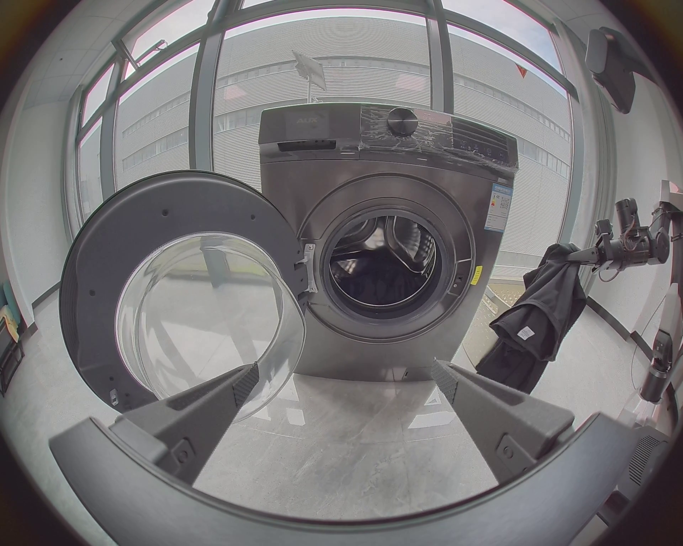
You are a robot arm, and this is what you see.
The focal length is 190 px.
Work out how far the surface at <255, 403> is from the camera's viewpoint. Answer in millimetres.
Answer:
approx. 254 mm
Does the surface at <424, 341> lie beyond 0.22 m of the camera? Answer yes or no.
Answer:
yes
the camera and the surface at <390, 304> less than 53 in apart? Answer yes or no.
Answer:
yes
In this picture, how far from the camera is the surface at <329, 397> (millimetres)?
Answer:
approx. 585 mm
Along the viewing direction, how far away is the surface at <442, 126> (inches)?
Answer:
approx. 11.0 in
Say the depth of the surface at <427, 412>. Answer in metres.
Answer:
approx. 0.514 m
